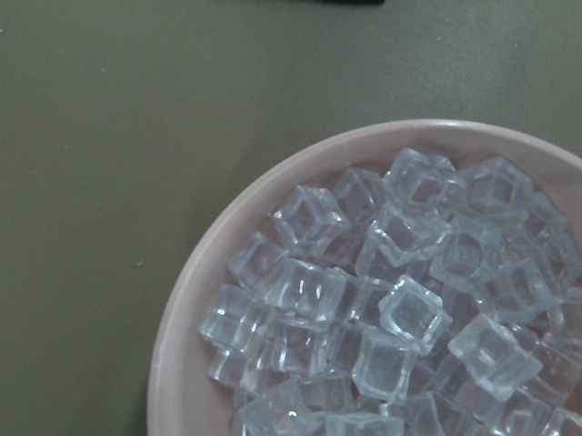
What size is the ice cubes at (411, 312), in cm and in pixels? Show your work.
Physical size ≈ 2.7 cm
Edges: (385, 295), (441, 332)
Size in pixels = √((441 − 385)² + (332 − 295)²) = 67 px
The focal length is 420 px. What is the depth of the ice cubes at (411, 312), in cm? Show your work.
Distance from the camera = focal length × physical size / size in pixels = 420 × 2.7 / 67 = 16.9 cm
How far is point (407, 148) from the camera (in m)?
0.161
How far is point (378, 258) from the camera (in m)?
0.176
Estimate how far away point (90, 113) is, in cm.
26.3
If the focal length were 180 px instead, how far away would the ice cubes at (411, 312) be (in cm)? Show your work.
Distance from the camera = focal length × physical size / size in pixels = 180 × 2.7 / 67 = 7.3 cm
